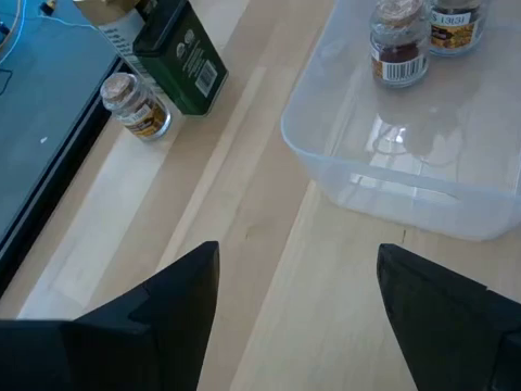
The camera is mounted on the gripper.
Fingertips to the spice jar at 401,27: how far?
[a] 0.775 m [b] 0.197 m [c] 0.311 m [d] 0.491 m
[b] 0.197 m
Please say whether the small jar at 458,15 lies to the right of the robot's hand.
[a] Yes [b] No
[a] Yes
Tool tip moves 0.4 m along its heading. Still short of the small jar at 458,15 afterwards?
[a] No [b] Yes
[a] No
Wrist camera view: which way, up or down, to aim the gripper at the small jar at 458,15?
[a] down [b] up
[b] up
